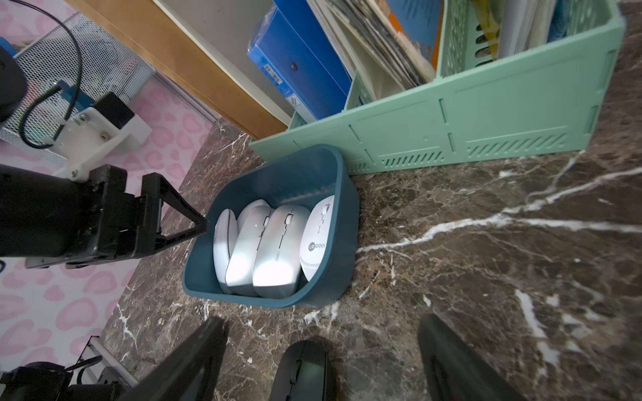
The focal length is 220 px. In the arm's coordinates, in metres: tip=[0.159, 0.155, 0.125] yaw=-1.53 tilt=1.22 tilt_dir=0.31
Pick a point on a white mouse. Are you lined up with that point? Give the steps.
White mouse: at (317, 226)
Going straight down, the gripper lands at: (411, 358)
Offset right in the picture ≈ -0.061 m
Offset up in the picture ≈ 0.113 m
Picture right, in the arm's axes = (cos(yaw), sin(yaw)) = (cos(-1.53), sin(-1.53)) = (0.041, -0.999)
Picture up, in the arm's axes = (-sin(yaw), cos(yaw)) = (0.999, 0.041)
Move = offset right × picture right + offset up × picture up = -0.061 × (0.041, -0.999) + 0.113 × (0.999, 0.041) = (0.110, 0.066) m
Target = tip + move = (0.159, 0.155) + (0.110, 0.066) = (0.269, 0.221) m
Distance to move = √(0.110² + 0.066²) = 0.128 m
Lined up (within 0.02 m)? 0.128 ≥ 0.02, so no
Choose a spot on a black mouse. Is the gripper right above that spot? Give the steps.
Black mouse: at (304, 380)
Going straight down, the gripper lands at: (411, 358)
Offset right in the picture ≈ -0.084 m
Offset up in the picture ≈ -0.013 m
Picture right, in the arm's axes = (cos(yaw), sin(yaw)) = (cos(-1.53), sin(-1.53)) = (0.041, -0.999)
Picture up, in the arm's axes = (-sin(yaw), cos(yaw)) = (0.999, 0.041)
Move = offset right × picture right + offset up × picture up = -0.084 × (0.041, -0.999) + (-0.013) × (0.999, 0.041) = (-0.016, 0.083) m
Target = tip + move = (0.159, 0.155) + (-0.016, 0.083) = (0.143, 0.238) m
Distance to move = √((-0.016)² + 0.083²) = 0.085 m
Lined up (within 0.02 m)? 0.085 ≥ 0.02, so no
